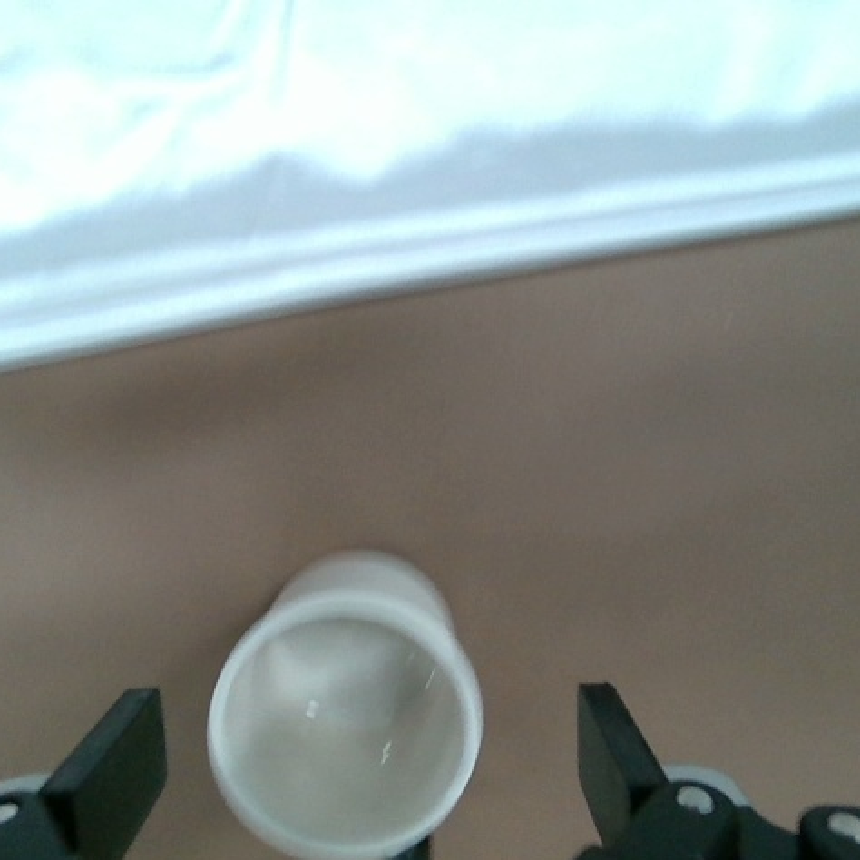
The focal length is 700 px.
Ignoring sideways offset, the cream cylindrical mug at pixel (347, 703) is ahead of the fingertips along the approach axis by 0.143 meters.
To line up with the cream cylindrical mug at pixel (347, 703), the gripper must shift left.
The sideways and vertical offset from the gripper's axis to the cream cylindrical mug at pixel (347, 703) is 0.019 meters to the left and 0.076 meters down.
